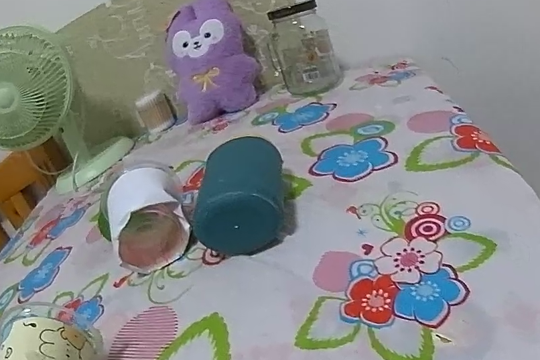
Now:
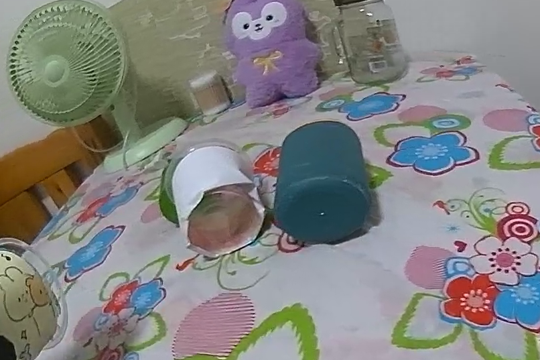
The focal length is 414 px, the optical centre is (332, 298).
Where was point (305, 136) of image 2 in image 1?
[225, 153]
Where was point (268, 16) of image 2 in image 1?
[206, 33]
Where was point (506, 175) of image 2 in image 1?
[420, 177]
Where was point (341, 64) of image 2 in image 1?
[277, 76]
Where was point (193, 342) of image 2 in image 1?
[125, 354]
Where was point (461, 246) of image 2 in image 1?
[368, 249]
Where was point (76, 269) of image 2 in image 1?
[28, 291]
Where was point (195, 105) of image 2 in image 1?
[141, 124]
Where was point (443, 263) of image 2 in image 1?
[349, 267]
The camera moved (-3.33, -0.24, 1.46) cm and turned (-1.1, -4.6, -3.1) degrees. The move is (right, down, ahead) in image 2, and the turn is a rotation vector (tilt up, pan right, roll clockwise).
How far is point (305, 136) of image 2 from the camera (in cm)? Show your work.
Same point in image 1: (225, 153)
Lens distortion: too large to triangulate
Depth ≈ 29.0 cm
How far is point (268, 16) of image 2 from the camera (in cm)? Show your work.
Same point in image 1: (206, 33)
Lens distortion: too large to triangulate
Depth ≈ 52.4 cm
